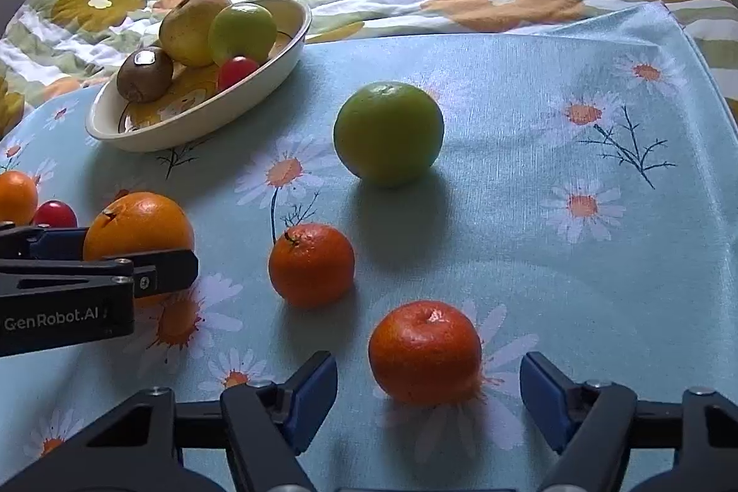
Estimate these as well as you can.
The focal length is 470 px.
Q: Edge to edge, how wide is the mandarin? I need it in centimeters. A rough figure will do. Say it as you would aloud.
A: Four centimetres.
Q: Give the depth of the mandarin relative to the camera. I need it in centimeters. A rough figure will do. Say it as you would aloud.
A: Fourteen centimetres.
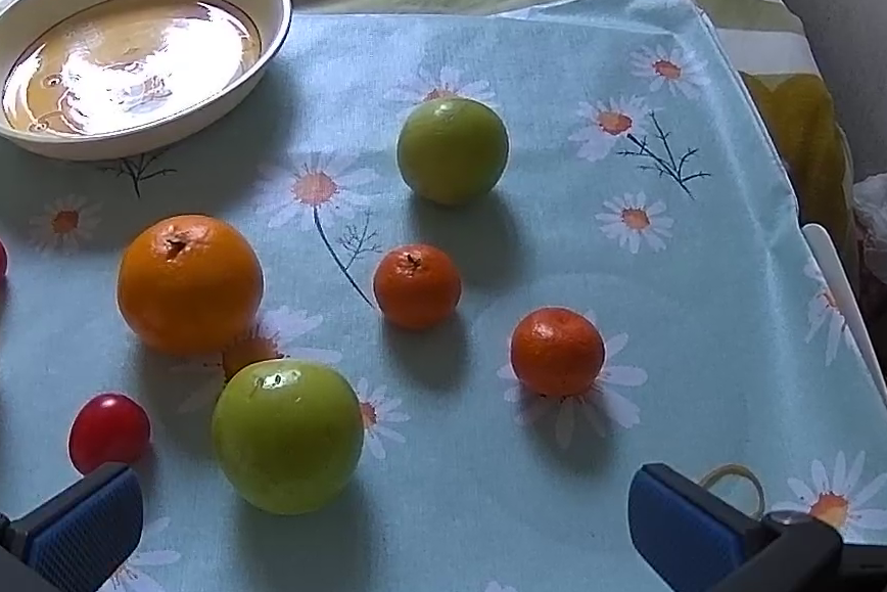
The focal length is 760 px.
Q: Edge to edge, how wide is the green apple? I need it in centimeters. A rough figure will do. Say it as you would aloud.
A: Five centimetres.
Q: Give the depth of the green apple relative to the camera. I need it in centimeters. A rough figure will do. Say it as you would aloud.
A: Twenty-five centimetres.
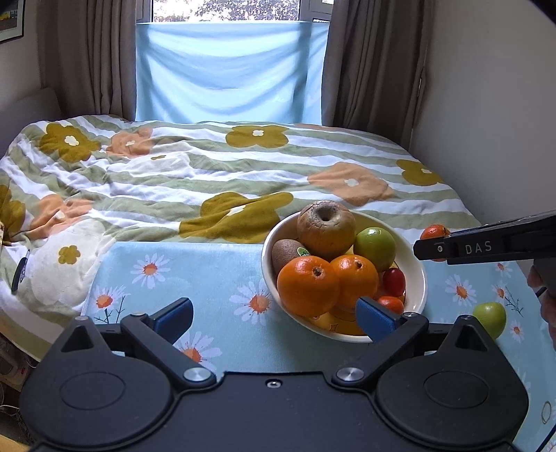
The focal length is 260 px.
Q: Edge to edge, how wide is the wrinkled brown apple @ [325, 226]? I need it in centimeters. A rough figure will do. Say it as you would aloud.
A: Seven centimetres.
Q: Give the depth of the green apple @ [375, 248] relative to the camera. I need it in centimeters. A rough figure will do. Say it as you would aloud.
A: Twenty-eight centimetres.
